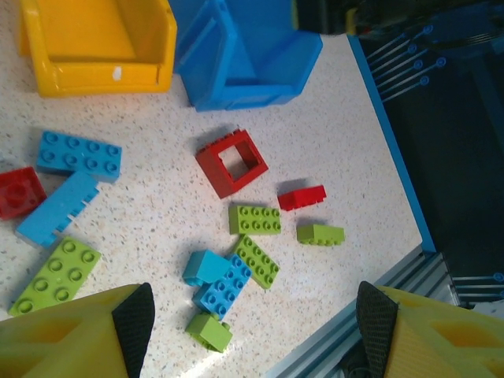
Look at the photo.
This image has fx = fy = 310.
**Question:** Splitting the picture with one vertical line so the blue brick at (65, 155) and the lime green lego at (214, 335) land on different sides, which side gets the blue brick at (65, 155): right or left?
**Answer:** left

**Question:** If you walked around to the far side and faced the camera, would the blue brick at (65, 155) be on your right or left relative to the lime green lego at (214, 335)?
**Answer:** right

